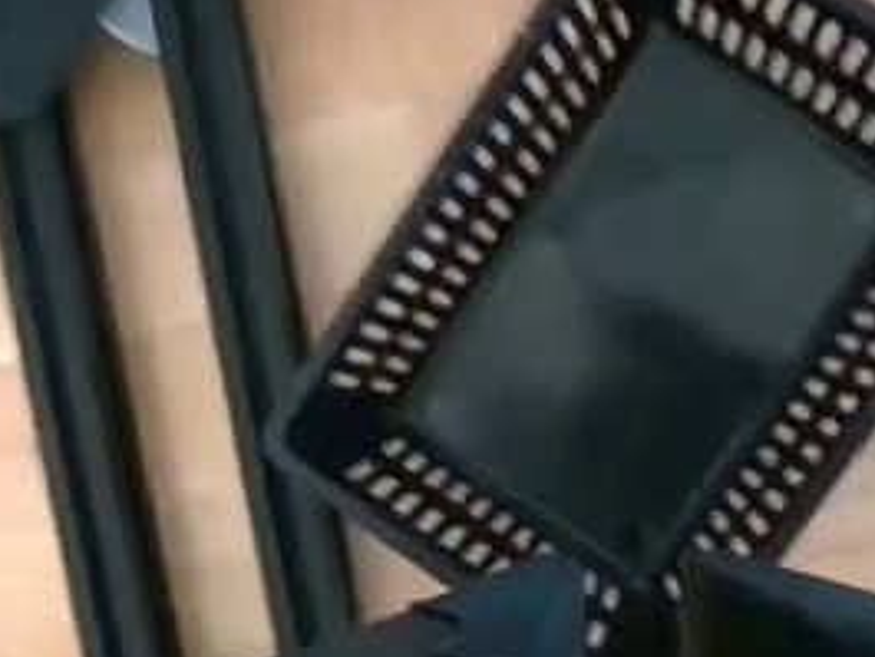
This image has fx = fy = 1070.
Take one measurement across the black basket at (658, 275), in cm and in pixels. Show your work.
Actual size ≈ 11.7 cm
Edges: (448, 147), (870, 436)
Size in pixels = √((870 − 448)² + (436 − 147)²) = 511 px
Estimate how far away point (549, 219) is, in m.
0.293
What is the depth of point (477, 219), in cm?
28.0
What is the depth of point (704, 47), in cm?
28.3
